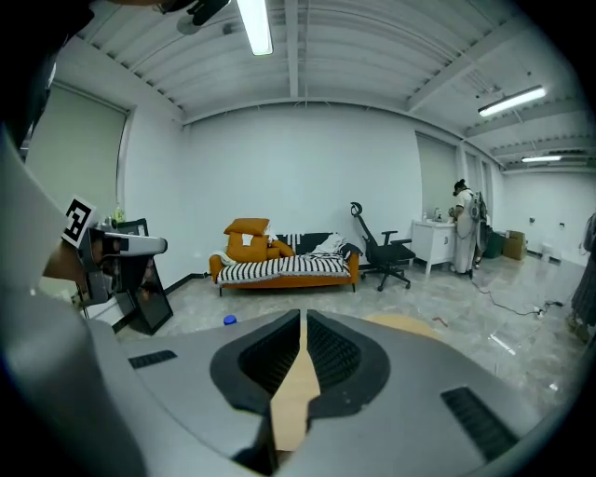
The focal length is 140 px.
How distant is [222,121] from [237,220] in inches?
66.99

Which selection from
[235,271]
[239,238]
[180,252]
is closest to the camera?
[235,271]

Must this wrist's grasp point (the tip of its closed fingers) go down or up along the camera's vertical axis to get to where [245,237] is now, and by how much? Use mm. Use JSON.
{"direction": "up", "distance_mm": 91}

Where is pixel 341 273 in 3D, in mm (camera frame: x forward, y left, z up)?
(1431, -437, -352)

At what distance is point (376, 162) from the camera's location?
1.861 meters

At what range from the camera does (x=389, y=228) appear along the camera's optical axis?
2.037 metres

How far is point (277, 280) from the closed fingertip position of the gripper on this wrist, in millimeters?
1428

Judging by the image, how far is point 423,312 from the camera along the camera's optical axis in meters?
1.033

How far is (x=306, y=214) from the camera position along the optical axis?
201.6 centimetres

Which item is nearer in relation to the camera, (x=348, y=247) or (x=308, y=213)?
(x=348, y=247)

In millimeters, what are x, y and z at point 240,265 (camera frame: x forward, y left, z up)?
(1585, 701, -307)

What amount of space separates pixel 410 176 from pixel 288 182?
203.3 cm

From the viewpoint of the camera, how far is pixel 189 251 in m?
2.061

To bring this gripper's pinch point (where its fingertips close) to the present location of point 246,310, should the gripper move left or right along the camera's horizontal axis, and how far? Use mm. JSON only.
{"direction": "left", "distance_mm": 555}

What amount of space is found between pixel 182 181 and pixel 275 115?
6.043 ft

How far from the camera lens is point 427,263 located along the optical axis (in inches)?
67.53

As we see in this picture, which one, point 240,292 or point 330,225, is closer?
point 240,292

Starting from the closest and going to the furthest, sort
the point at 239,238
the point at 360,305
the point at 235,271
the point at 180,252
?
the point at 360,305 → the point at 235,271 → the point at 239,238 → the point at 180,252

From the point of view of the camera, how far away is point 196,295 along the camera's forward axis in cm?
154.8

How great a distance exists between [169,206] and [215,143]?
47.65 inches

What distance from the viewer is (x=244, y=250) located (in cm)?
164.6

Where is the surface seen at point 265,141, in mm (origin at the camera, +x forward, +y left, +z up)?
(1803, 502, 1466)

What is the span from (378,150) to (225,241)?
9.215 ft

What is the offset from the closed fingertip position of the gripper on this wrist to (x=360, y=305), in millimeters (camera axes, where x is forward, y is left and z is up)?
(1228, -647, -629)

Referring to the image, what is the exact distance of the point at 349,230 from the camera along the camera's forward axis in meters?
2.051

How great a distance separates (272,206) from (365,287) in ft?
5.542
